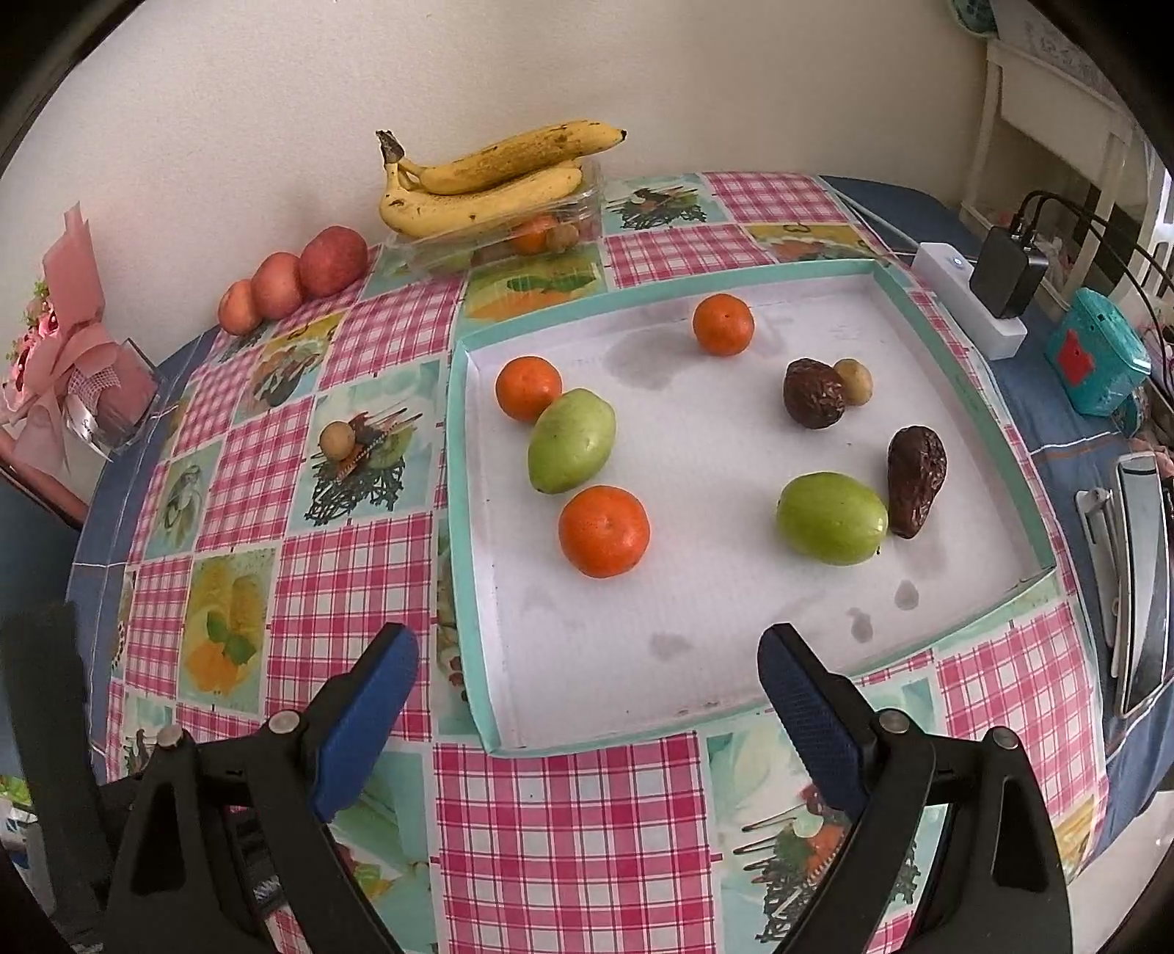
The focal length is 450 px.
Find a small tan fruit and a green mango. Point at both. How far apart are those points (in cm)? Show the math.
Small tan fruit: pixel (858, 379), depth ~ 20.1 cm
Green mango: pixel (572, 439), depth ~ 20.1 cm
Offset across the image ~ 15.5 cm
Depth offset = 20.1 - 20.1 = 0.0 cm
Straight-line distance = sqrt(offset across the image**2 + depth offset**2) = sqrt(15.5**2 + 0.0**2) = 15.5 cm
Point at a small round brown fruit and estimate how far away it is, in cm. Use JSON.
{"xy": [336, 439], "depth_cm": 26.0}
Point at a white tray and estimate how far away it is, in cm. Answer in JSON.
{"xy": [569, 660], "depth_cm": 19.1}
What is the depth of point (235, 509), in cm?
27.8
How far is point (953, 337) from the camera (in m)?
0.227
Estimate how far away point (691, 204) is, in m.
0.350
